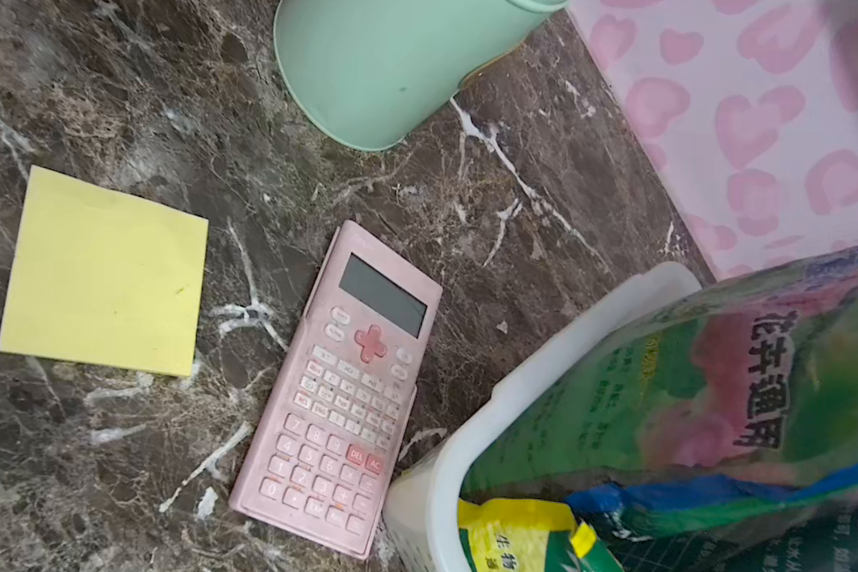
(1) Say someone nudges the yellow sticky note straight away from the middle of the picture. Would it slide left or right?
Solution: left
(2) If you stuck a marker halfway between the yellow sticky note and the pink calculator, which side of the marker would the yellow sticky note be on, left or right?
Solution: left
